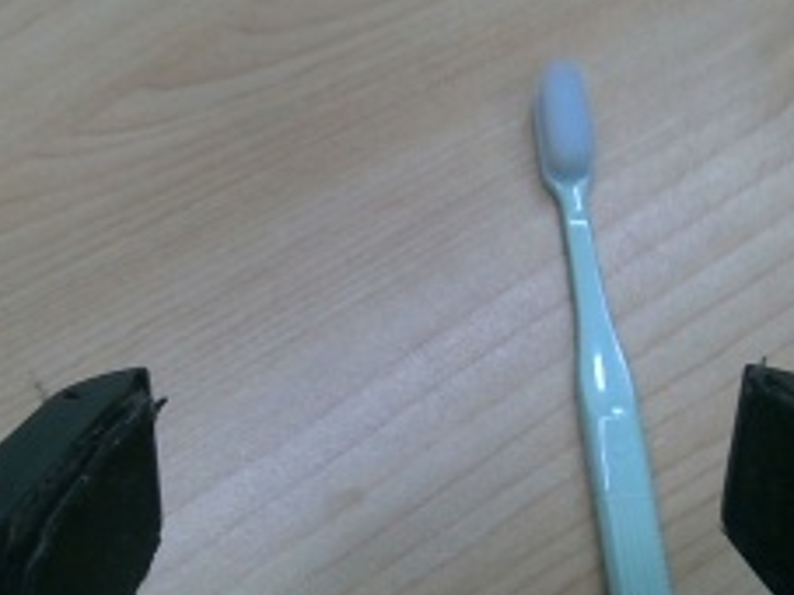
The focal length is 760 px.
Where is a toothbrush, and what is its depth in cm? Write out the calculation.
Pixel: (606, 421)
Edge pixels: (580, 433), (639, 423)
Span in the image = sqrt((639 - 580)**2 + (433 - 423)**2) = 60 px
Actual span ~ 1.3 cm
Depth = focal length * actual span / span in the image = 760 * 1.3 / 60 = 16.5 cm
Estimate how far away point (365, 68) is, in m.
0.20
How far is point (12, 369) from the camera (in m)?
0.19
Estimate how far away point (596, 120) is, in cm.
19.2
